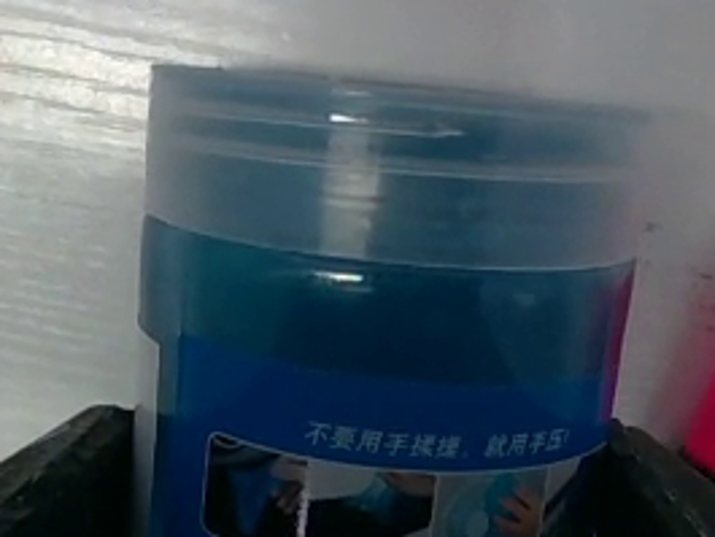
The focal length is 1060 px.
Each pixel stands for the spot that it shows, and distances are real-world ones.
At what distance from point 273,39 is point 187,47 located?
13mm

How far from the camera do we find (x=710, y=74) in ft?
0.55

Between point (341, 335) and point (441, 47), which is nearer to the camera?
point (341, 335)

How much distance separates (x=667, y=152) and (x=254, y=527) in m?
0.09

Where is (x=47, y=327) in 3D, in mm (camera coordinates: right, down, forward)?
(-51, 10, 176)

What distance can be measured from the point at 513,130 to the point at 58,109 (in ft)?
0.28

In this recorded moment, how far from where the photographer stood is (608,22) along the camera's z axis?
16.7cm

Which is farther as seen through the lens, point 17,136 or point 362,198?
point 17,136

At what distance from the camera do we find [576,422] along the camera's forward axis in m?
0.12

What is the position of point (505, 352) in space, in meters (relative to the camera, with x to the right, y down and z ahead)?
(0.016, 0.009, 0.116)

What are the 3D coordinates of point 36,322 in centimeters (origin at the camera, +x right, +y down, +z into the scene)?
(-5.2, 0.9, 17.5)

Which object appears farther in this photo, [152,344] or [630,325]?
[630,325]

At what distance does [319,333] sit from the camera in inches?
4.50

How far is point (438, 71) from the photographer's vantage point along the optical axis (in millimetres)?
169

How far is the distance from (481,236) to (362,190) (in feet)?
0.04

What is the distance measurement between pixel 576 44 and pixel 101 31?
0.07 meters

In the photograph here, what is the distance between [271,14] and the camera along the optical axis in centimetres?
16.7

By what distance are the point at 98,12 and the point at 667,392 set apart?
0.11m

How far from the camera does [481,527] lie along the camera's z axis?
11.8 cm

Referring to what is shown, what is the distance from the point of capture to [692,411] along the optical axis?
0.18 m

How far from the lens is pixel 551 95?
0.17 metres
